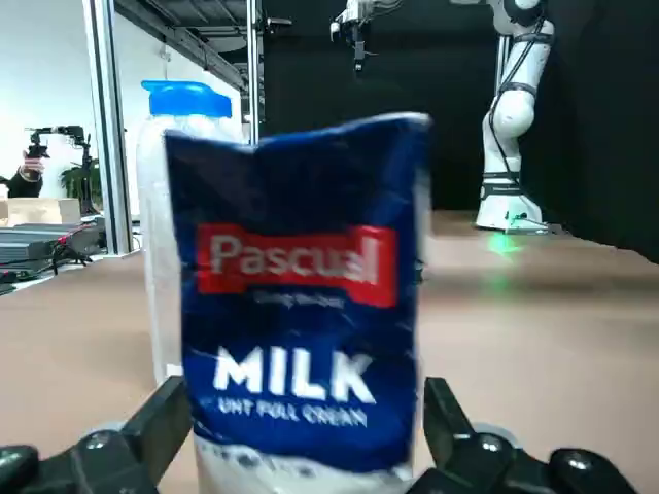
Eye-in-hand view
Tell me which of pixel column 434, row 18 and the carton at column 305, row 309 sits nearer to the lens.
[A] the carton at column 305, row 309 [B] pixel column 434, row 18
[A]
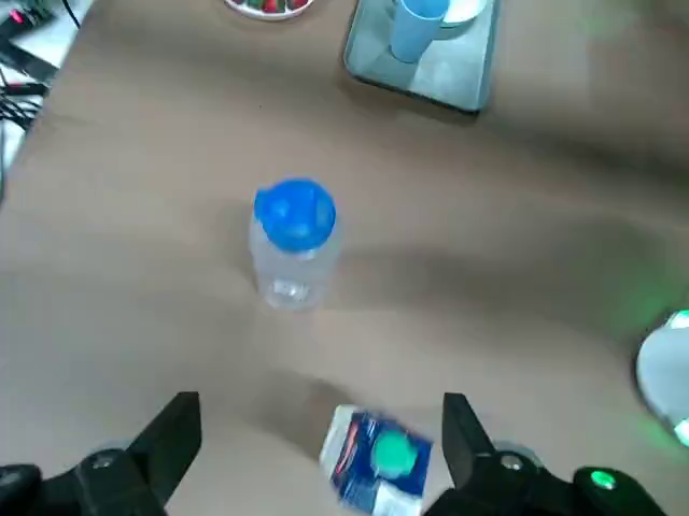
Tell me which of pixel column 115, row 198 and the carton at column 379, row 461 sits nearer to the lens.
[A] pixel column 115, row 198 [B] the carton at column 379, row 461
[B]
